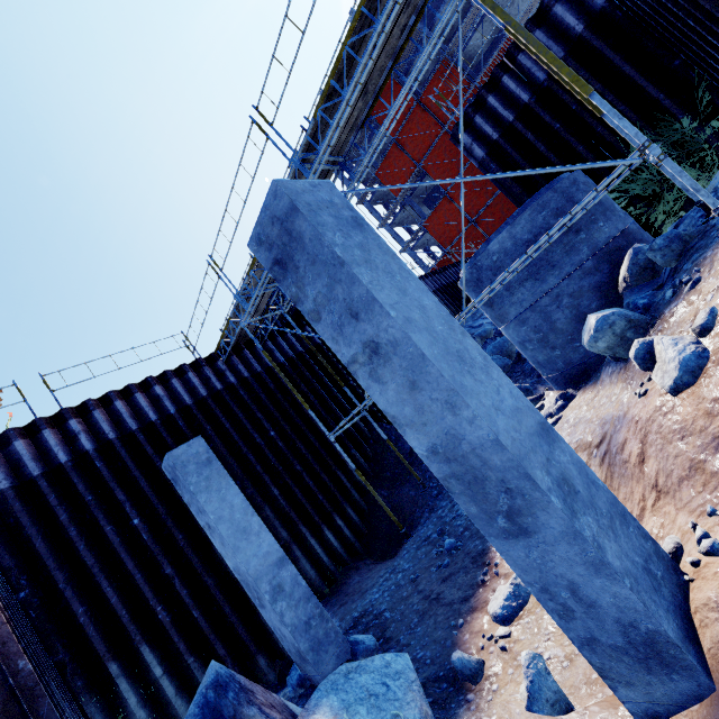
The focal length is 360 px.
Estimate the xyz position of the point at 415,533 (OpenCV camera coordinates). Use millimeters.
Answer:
(1373, 4285, 8875)

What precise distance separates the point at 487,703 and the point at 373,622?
3412mm

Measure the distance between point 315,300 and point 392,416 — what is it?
1.01m

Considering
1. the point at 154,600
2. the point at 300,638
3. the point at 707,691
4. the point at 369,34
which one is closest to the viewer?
the point at 707,691

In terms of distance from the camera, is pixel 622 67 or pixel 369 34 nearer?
pixel 369 34

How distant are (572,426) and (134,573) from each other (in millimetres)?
9051

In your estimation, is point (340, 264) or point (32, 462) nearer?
point (340, 264)

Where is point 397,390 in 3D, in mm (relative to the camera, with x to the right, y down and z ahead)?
(257, 211, 2457)

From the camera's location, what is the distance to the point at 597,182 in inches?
350

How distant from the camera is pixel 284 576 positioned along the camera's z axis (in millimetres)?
5672

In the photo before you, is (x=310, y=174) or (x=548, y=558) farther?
(x=310, y=174)

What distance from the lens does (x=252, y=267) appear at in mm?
8953

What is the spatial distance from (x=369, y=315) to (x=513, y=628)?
3.99m

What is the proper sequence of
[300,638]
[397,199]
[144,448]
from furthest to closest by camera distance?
[397,199]
[144,448]
[300,638]

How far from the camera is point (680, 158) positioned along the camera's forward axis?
770 cm

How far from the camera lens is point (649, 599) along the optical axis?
2.01 m

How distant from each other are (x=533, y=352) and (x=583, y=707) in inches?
254

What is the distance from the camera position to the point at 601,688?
2.76m

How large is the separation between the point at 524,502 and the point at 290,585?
4859 mm

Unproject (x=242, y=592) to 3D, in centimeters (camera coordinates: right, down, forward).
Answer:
(-273, 543, 837)

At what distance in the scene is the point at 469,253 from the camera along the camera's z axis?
121 ft

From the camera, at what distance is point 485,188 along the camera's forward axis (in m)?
33.8

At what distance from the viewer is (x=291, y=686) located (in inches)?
221
